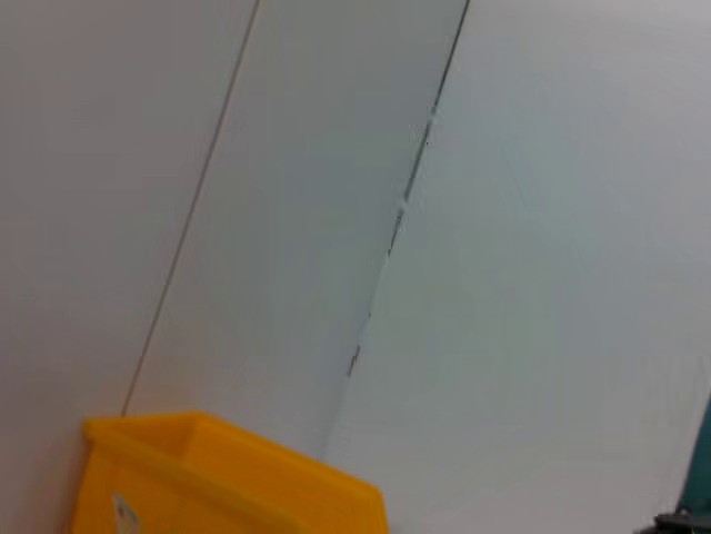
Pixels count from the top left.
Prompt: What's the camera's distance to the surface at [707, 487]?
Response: 146.0 cm

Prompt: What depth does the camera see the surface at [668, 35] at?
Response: 78.9 cm

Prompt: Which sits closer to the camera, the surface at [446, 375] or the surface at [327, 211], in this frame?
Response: the surface at [327, 211]

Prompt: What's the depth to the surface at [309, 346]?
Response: 74.4 cm

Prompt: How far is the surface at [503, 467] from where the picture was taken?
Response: 79.7 cm

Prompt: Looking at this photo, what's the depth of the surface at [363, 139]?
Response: 71.8 cm

